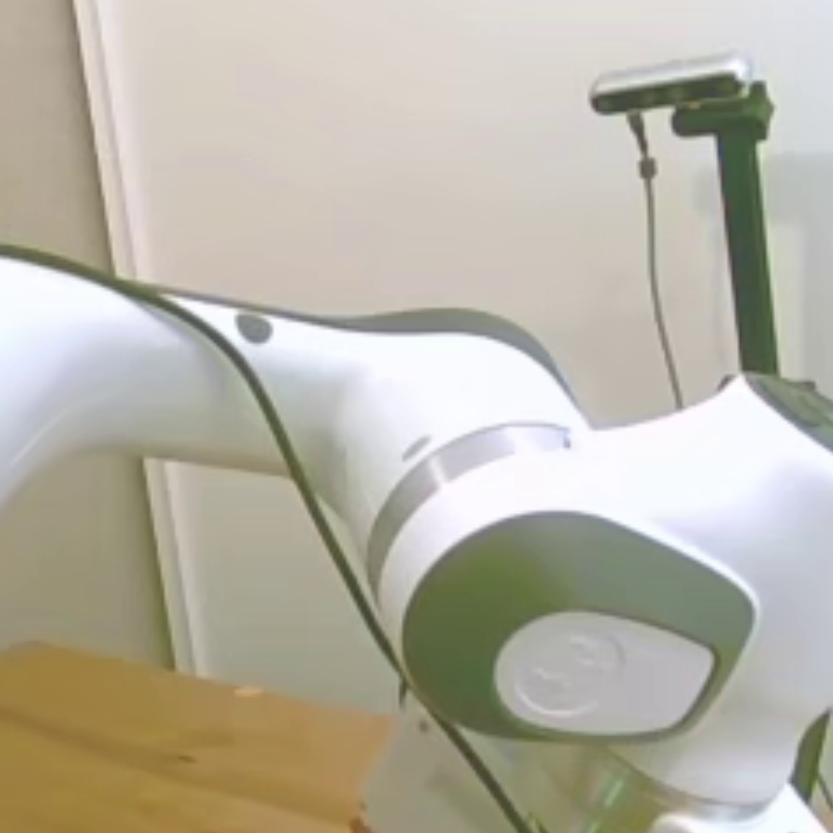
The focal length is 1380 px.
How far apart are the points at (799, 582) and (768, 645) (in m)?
0.024
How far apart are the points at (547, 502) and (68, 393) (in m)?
0.156
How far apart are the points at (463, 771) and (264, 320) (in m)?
0.203
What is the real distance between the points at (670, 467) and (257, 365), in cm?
14.6
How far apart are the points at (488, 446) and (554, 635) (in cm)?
6.6
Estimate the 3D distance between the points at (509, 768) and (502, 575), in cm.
16.3
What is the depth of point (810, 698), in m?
0.451
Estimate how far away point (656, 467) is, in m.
0.425
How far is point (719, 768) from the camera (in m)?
0.466
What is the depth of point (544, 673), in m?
0.417
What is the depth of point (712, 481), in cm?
42.3
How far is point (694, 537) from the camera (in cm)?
42.1
